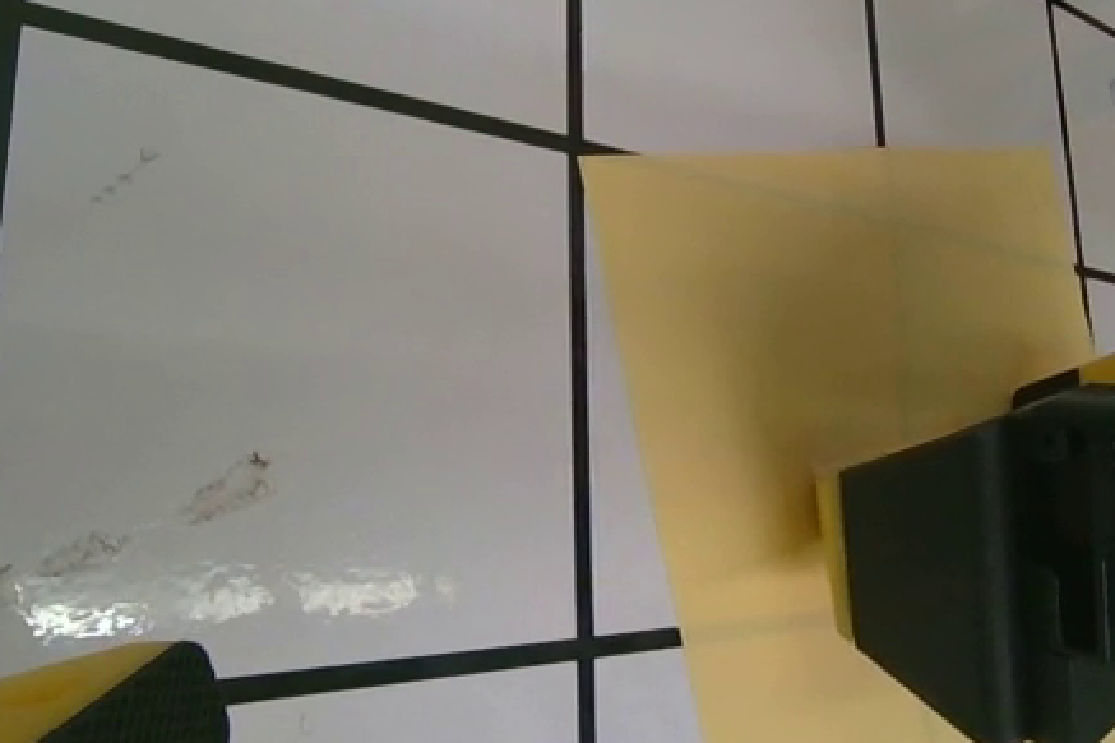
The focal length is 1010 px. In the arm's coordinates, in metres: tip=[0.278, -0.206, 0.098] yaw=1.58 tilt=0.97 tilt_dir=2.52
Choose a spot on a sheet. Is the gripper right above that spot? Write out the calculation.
Sheet: at (873, 320)
Going straight down, the gripper lands at: (330, 654)
Error right in the picture ≈ 0.134 m
Error up in the picture ≈ 0.079 m
Picture right, in the arm's axes = (cos(yaw), sin(yaw)) = (cos(1.58), sin(1.58)) = (-0.009, 1.000)
Picture up, in the arm's axes = (-sin(yaw), cos(yaw)) = (-1.000, -0.009)
Move = error right × picture right + error up × picture up = 0.134 × (-0.009, 1.000) + 0.079 × (-1.000, -0.009) = (-0.080, 0.133) m
Target = tip + move = (0.278, -0.206) + (-0.080, 0.133) = (0.198, -0.073) m
Length of the move = √((-0.080)² + 0.133²) = 0.155 m
Lined up (within 0.02 m)? 0.155 ≥ 0.02, so no
